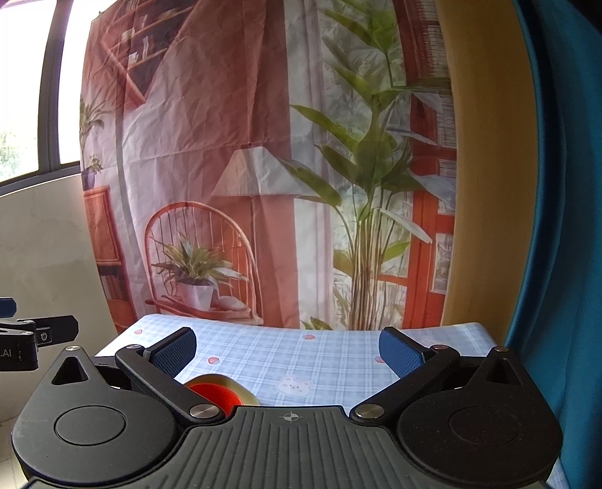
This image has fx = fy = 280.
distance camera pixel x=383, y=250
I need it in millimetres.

About 671 mm from the camera.

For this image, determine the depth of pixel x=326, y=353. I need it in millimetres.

Roughly 604 mm from the viewpoint.

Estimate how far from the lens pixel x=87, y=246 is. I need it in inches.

About 41.8 in from the camera.

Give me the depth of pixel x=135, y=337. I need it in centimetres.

It's roughly 67.9 cm from the lens.

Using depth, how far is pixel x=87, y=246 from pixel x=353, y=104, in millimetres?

The distance is about 1224 mm.

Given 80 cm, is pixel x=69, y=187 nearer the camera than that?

No

